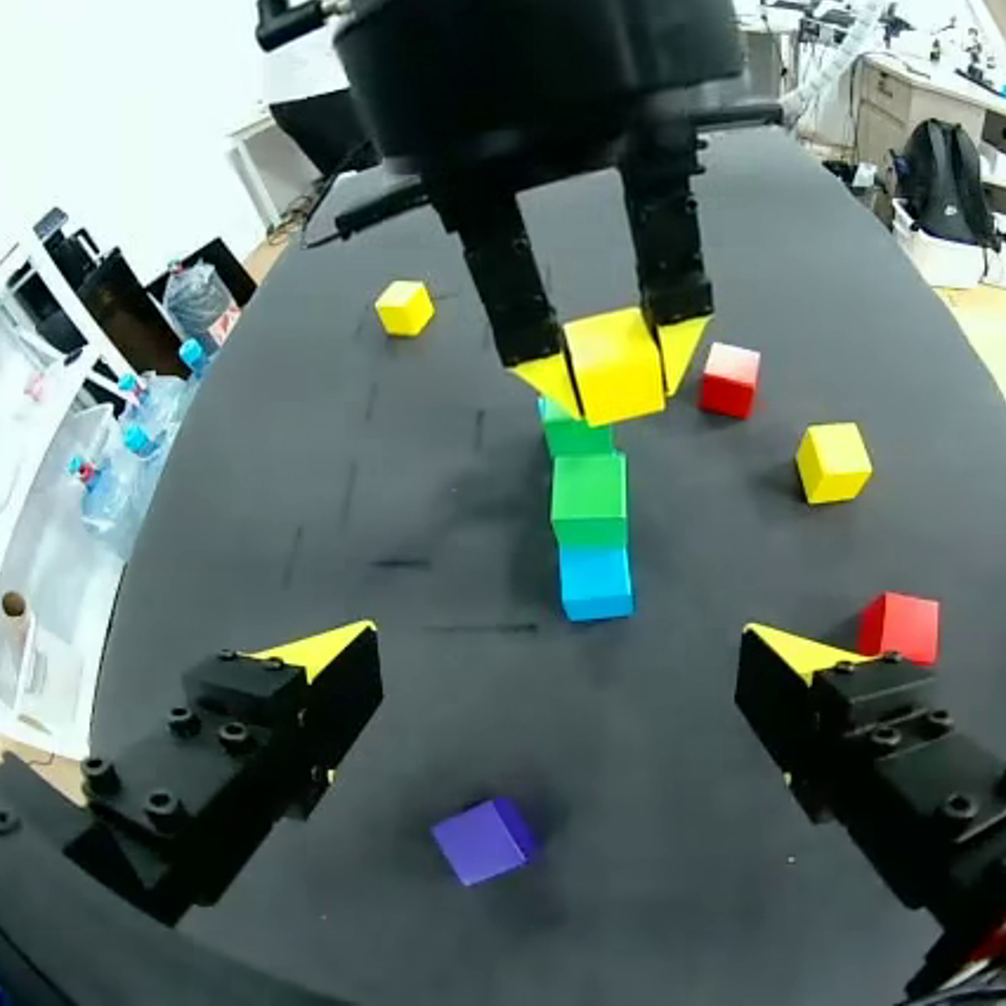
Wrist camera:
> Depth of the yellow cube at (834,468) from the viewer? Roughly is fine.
22 cm.
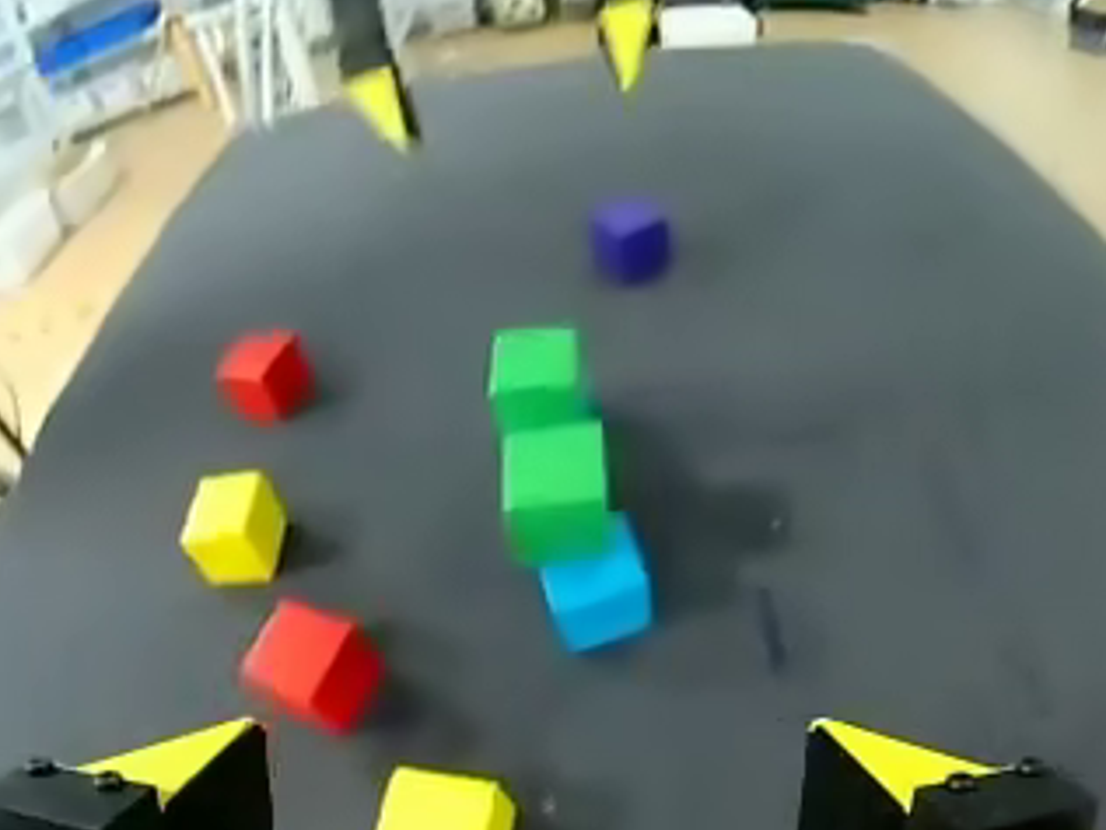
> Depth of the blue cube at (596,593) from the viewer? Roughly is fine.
22 cm.
